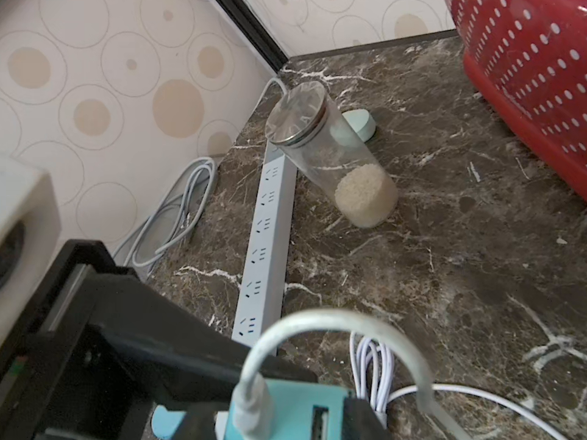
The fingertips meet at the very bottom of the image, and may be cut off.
(1) How far in front of the end effector tip, along its axis, is the jar lid in millimeters?
Solution: Around 302 mm forward.
(2) How far left or right should I steer the arm to line up with the jar lid in millimeters?
Solution: From here, 16 mm to the right.
(3) If the hand keeps moving straight where it points, how far until the fingertips are level with the white power strip at pixel (264, 269) in millimeters?
Solution: About 330 mm, forward only.
